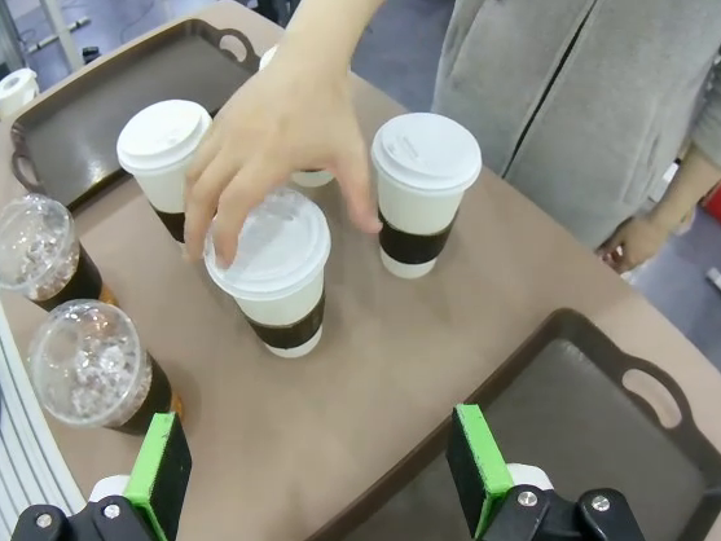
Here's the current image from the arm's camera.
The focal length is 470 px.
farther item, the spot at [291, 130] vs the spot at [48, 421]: the spot at [48, 421]
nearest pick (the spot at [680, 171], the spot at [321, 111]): the spot at [321, 111]
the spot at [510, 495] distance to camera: 9.9 cm
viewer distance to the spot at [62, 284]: 35.6 cm
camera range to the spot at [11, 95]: 131.3 cm
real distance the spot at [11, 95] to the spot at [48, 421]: 157.0 cm
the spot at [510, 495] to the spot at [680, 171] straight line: 64.2 cm
